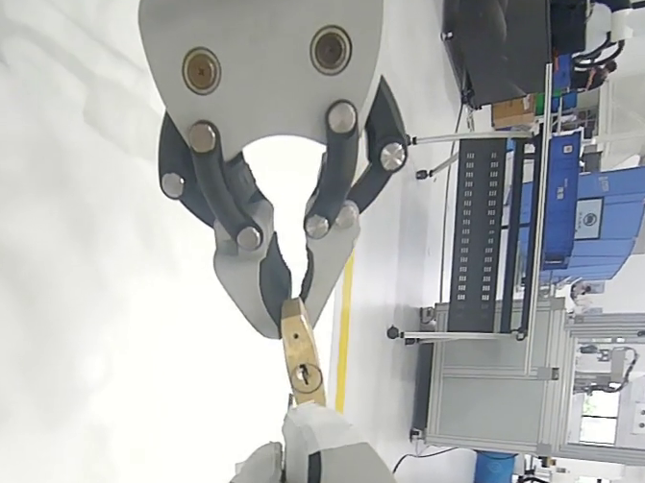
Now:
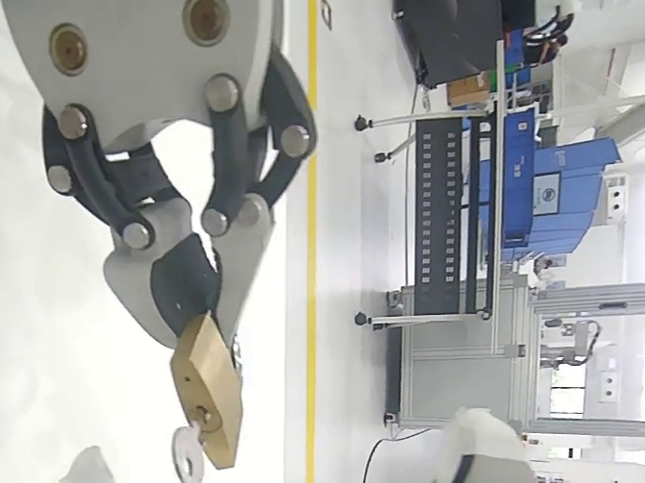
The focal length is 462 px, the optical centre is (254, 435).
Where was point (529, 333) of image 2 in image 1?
[563, 357]
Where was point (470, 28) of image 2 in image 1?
[519, 51]
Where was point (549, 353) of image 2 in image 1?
[583, 379]
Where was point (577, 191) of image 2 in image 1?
[619, 217]
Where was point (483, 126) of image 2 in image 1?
[528, 148]
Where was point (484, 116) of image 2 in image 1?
[529, 138]
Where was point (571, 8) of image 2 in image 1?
[622, 34]
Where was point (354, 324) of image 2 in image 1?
[386, 337]
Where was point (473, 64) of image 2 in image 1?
[519, 87]
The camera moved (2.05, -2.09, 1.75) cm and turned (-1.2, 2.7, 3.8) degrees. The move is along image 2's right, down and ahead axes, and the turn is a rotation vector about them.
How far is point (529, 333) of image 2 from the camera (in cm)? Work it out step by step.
In image 1: (563, 357)
Lens distortion: small
Without the rotation = (563, 357) rotated by (1.2, -2.7, -3.8) degrees = (528, 330)
Disparity in y = 330 − 333 = -3 px, too small to triangulate
Depth ≈ 278.3 cm
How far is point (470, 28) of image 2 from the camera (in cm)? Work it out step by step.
In image 1: (519, 51)
Lens distortion: too large to triangulate
Depth ≈ 321.8 cm
